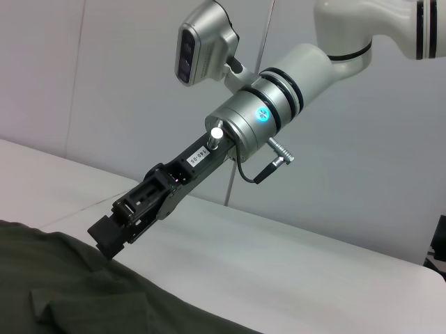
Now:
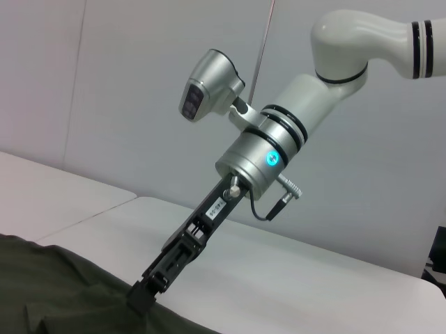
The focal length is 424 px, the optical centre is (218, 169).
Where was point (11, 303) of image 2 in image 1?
[14, 289]
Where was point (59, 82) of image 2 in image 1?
[61, 70]
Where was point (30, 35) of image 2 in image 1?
[31, 23]
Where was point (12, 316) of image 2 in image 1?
[16, 301]
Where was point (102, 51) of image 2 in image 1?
[103, 38]
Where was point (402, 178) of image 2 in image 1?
[404, 167]
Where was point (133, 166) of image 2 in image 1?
[135, 155]
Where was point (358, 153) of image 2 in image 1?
[361, 142]
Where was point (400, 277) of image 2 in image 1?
[401, 265]
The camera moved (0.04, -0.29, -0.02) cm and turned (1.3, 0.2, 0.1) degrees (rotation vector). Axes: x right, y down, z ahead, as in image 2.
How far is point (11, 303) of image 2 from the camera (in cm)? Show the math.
Match in image 1: (14, 289)
Lens distortion: small
Corrected for the turn = (14, 289) rotated by (-1.3, -0.2, -0.1) degrees = (11, 300)
Shift in y = 300 - 303 = -3 px, too small to triangulate
Estimated depth ~ 42.7 cm
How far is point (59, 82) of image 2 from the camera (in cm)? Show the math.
Match in image 1: (61, 70)
Lens distortion: small
Corrected for the turn = (61, 70) rotated by (-1.3, -0.2, -0.1) degrees = (60, 80)
Shift in y = 80 - 82 = -2 px, too small to triangulate
Estimated depth ~ 90.1 cm
